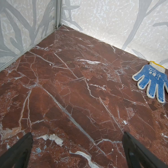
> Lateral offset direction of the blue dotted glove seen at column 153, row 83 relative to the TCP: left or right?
Confirmed: right.
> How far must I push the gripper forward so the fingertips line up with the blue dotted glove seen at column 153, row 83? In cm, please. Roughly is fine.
Roughly 27 centimeters.
